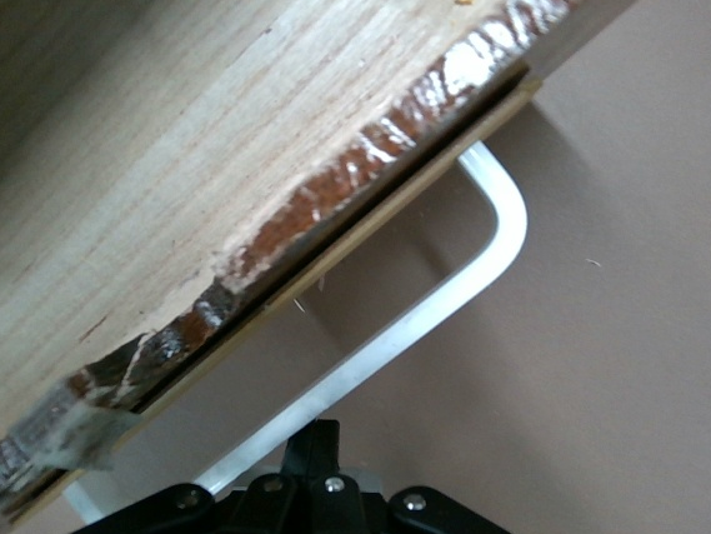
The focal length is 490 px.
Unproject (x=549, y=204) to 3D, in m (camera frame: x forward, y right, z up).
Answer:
(0.261, 0.103, 0.033)

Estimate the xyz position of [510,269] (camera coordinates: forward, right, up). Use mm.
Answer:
(266, 84, -1)

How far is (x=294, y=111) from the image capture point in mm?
172

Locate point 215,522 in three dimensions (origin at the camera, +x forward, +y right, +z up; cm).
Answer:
(10.9, -3.2, -5.8)

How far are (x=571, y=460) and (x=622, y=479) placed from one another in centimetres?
2.7

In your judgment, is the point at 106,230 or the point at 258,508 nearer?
the point at 258,508

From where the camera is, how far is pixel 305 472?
0.414ft

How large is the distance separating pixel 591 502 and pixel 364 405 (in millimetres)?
133

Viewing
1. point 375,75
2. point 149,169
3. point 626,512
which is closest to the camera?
point 375,75

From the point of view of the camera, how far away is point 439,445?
28.0 cm

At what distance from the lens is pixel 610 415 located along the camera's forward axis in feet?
0.853

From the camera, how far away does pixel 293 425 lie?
0.477 feet

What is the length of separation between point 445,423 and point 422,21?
0.210 meters

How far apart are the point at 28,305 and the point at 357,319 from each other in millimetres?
165

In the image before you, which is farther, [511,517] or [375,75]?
[511,517]

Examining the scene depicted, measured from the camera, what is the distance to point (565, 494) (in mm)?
267

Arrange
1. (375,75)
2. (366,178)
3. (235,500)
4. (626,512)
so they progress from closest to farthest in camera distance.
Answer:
(366,178)
(235,500)
(375,75)
(626,512)

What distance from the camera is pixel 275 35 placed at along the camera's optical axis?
0.565 ft

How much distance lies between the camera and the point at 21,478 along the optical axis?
0.368ft

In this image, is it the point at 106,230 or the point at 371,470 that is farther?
the point at 371,470

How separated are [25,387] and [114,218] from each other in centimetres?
8.4

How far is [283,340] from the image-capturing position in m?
0.297

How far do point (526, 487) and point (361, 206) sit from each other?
23.5 cm
